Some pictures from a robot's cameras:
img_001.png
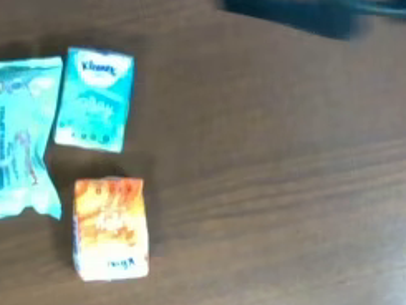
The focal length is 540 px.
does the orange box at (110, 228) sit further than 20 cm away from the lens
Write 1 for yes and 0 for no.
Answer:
1
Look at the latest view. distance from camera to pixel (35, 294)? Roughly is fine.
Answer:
It's 40 cm away.
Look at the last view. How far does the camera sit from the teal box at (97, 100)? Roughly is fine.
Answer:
40 cm.
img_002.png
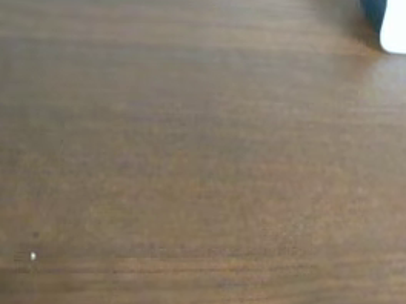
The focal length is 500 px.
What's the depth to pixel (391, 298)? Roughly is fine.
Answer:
Its depth is about 28 cm.
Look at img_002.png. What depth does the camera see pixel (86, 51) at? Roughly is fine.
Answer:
I'd say 45 cm.
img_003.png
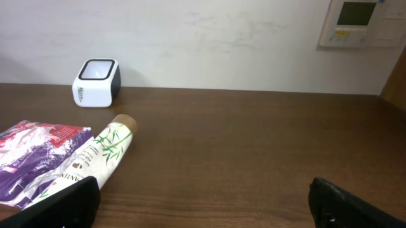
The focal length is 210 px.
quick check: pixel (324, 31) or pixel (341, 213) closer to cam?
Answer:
The closer one is pixel (341, 213).
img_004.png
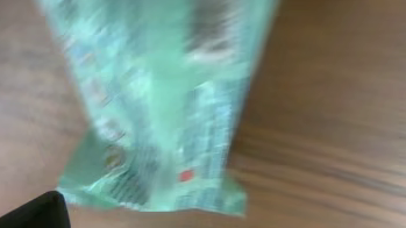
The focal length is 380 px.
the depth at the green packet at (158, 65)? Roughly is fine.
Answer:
Close to 11 cm.
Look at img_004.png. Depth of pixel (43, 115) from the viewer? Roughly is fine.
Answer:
Roughly 20 cm.
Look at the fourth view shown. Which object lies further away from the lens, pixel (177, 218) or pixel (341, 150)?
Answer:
Looks like pixel (177, 218).
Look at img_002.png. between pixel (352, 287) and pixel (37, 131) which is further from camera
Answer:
Pixel (37, 131) is further away.
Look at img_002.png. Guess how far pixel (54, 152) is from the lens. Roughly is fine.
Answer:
35 cm or so.
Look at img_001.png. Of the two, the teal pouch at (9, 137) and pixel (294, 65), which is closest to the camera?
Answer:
That would be the teal pouch at (9, 137).
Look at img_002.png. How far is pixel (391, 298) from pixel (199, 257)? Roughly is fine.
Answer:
11 cm
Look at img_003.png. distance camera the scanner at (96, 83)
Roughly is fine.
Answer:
That's 48 cm.
